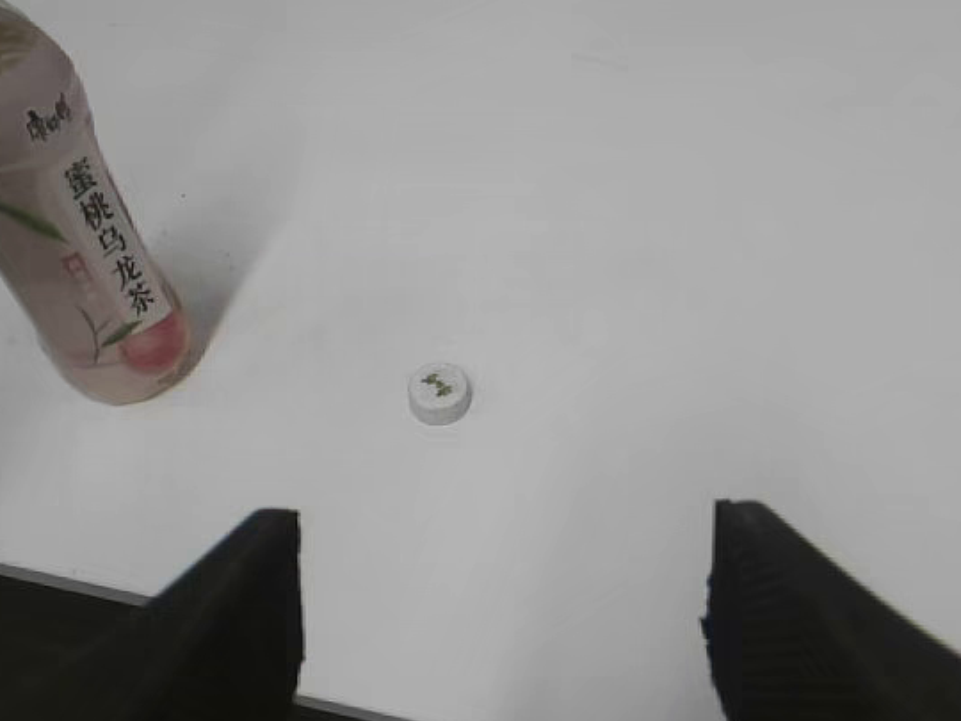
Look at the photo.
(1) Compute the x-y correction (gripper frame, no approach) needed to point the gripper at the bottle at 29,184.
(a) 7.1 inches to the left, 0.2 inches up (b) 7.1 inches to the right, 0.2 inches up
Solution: (a) 7.1 inches to the left, 0.2 inches up
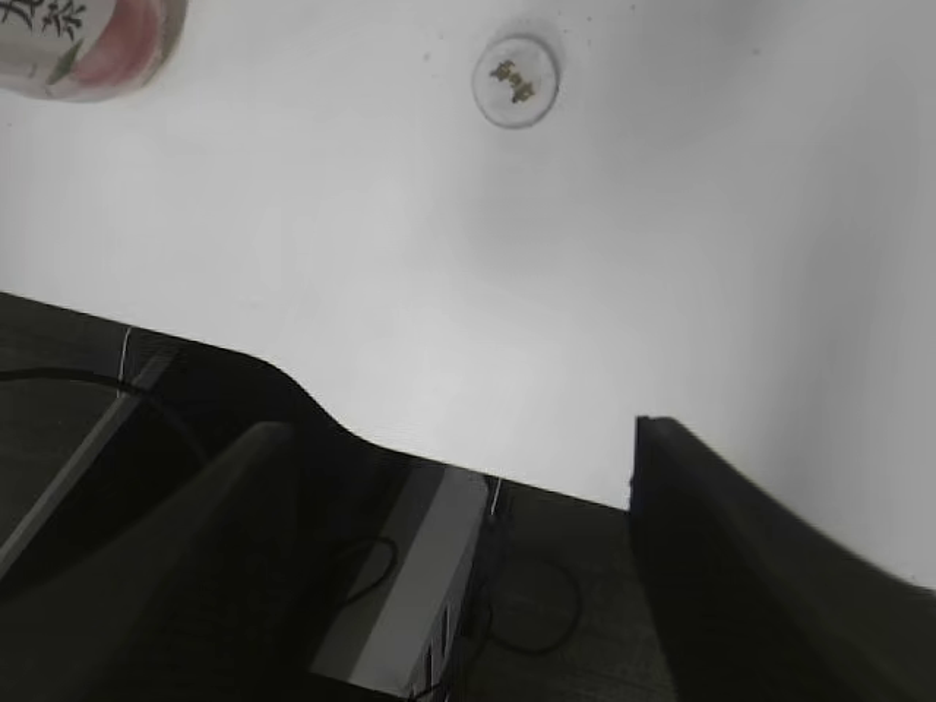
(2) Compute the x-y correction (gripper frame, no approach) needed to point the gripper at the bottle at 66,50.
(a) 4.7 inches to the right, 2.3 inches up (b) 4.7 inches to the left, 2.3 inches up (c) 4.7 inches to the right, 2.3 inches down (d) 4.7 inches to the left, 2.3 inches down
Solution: (b) 4.7 inches to the left, 2.3 inches up
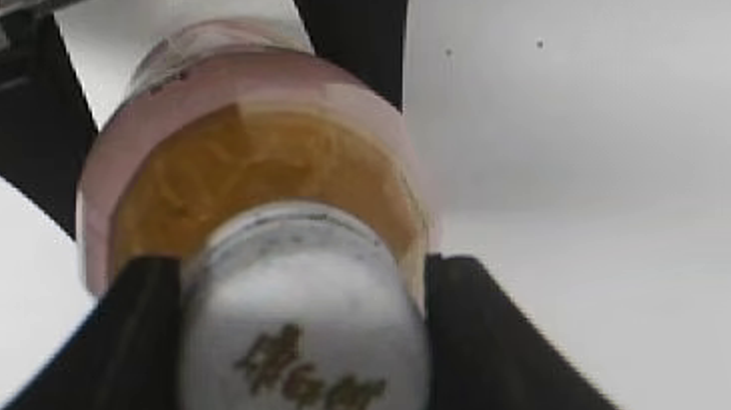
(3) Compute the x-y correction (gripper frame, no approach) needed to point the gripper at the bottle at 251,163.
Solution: 0.3 inches to the left, 0.6 inches up
